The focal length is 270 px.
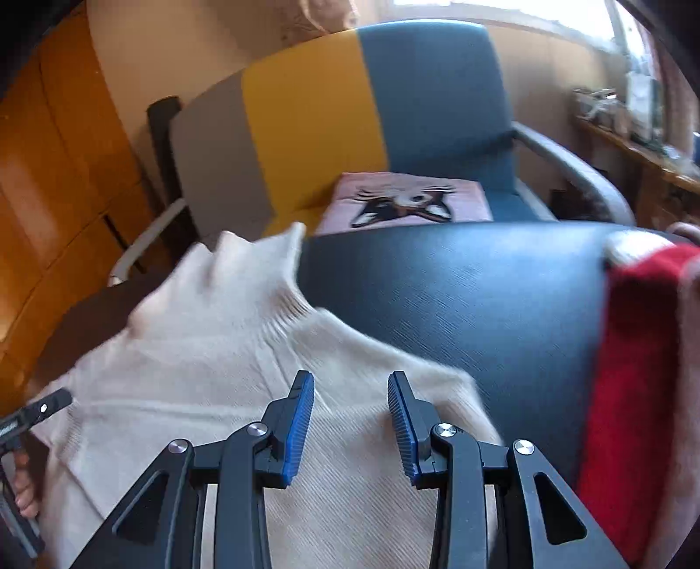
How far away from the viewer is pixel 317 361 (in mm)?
177

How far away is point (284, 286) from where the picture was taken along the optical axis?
229 millimetres

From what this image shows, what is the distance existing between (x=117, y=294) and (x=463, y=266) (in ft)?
2.01

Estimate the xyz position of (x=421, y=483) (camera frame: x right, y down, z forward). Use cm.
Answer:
(2.2, 5.3, 6.7)

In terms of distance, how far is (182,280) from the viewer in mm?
287

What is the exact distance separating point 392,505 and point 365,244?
0.736ft

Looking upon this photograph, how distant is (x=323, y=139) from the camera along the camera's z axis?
25.20 inches

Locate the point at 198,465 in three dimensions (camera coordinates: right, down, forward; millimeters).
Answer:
(-46, 49, 63)

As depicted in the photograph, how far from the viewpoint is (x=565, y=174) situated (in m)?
0.38

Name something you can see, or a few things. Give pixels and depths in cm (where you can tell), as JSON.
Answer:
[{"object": "bare tabletop", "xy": [460, 297], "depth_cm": 19.4}, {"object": "armchair", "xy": [350, 109], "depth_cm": 57.2}, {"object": "sweater", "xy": [228, 350], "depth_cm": 20.0}, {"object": "red garment", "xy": [630, 350]}, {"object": "pink printed cushion", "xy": [407, 201], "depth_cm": 56.3}]

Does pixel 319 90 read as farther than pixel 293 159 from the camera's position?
No

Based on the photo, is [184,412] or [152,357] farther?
[152,357]

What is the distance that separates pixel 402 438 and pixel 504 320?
0.13m

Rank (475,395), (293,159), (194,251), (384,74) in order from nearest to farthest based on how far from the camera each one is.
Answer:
(475,395) < (194,251) < (384,74) < (293,159)

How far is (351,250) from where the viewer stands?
0.859 feet

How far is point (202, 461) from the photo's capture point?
0.07 metres

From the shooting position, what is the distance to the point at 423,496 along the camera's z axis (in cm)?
10.5

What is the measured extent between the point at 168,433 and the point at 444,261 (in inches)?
10.48
